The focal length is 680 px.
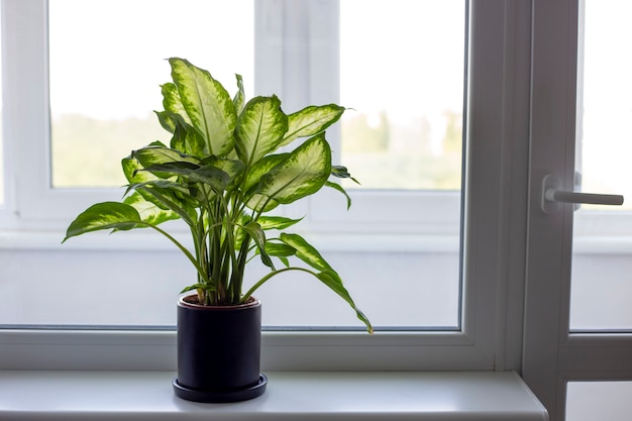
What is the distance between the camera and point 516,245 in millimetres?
1315

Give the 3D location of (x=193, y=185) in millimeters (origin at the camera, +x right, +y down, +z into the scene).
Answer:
(-193, -40, 1062)

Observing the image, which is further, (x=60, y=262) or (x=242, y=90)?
(x=60, y=262)

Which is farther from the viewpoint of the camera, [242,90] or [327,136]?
[327,136]

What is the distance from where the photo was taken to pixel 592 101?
132cm

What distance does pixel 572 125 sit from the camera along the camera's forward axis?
4.26 feet

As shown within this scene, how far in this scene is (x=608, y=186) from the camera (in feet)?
4.37

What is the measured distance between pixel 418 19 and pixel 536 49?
23 centimetres

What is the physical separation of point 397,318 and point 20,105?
848 mm

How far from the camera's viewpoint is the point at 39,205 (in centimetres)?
132

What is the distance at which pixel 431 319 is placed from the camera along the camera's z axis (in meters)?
1.35

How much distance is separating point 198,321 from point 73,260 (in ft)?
1.27

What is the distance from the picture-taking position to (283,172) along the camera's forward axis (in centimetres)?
107

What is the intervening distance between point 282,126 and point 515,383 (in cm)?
66

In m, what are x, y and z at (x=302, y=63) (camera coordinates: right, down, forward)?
(-0.03, -0.29, 1.31)

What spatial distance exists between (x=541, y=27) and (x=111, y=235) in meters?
0.92

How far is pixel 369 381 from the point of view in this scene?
127 centimetres

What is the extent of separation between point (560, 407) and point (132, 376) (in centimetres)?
83

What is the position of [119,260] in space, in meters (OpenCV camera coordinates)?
(-0.39, 0.10, 1.34)

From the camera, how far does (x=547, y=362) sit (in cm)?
132
